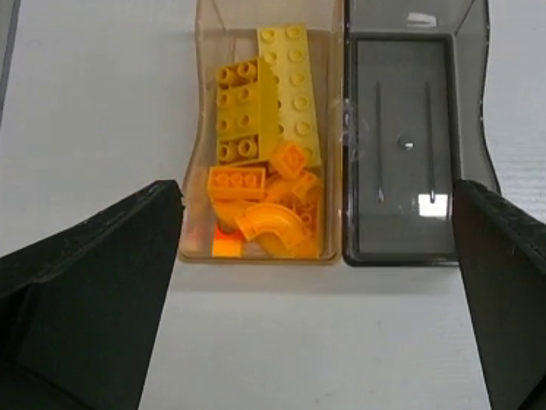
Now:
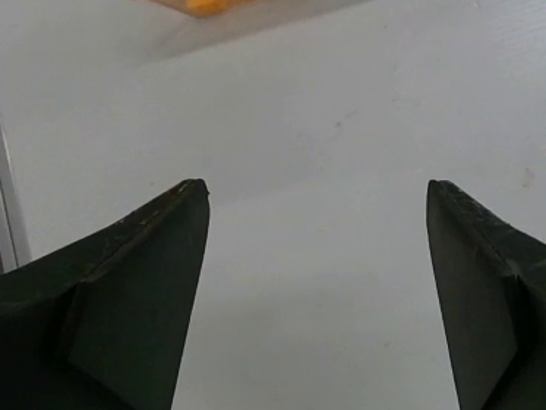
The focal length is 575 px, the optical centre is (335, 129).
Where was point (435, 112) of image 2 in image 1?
out of view
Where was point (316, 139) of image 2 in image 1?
out of view
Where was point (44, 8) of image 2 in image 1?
[62, 202]
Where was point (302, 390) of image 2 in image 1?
out of view
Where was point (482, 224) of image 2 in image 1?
on the gripper
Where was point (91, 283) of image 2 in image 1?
on the gripper
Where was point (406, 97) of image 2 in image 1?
[383, 393]
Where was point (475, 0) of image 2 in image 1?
[459, 322]
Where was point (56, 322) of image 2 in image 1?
on the gripper
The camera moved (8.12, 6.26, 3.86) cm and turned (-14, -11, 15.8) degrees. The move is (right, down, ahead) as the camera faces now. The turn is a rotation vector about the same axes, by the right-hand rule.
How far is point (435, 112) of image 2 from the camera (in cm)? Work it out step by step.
Match in image 1: out of view, so can't triangulate
Estimated depth ~ 28.6 cm
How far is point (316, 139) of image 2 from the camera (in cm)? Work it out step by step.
Match in image 1: out of view, so can't triangulate
Estimated depth ~ 29.9 cm
